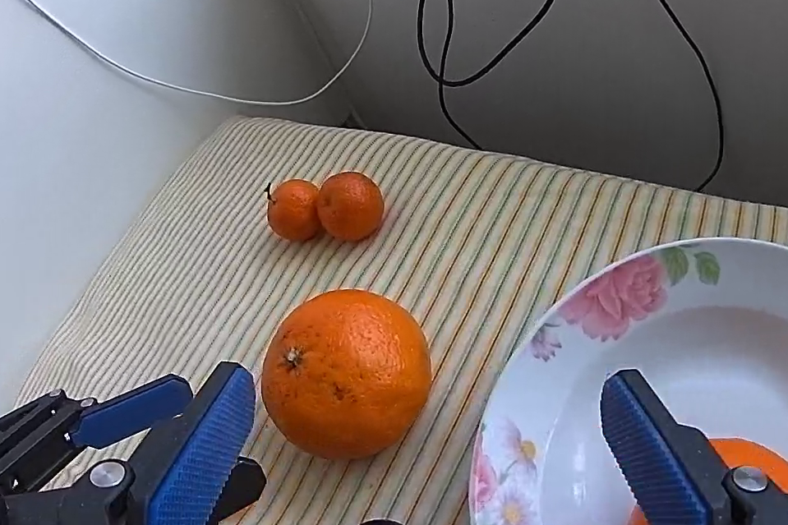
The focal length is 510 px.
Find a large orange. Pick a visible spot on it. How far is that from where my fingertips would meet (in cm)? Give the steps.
Where the fingertips would meet: pixel (427, 378), depth ≈ 12.9 cm
Large orange: pixel (344, 376), depth ≈ 17.9 cm
Forward = object depth - fingertip depth = 17.9 - 12.9 = 5.0 cm
Right of the fingertips ≈ -3.0 cm
Down from the fingertips ≈ 1.4 cm
Distance = sqrt(forward^2 + right^2 + down^2) = sqrt(5.0^2 + (-3.0)^2 + 1.4^2) = 6.0 cm
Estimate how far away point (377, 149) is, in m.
0.338
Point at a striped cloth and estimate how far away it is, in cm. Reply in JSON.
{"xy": [518, 235], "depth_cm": 25.8}
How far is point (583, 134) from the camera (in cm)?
43.4
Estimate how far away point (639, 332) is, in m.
0.186
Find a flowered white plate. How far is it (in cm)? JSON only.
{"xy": [755, 339], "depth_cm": 17.0}
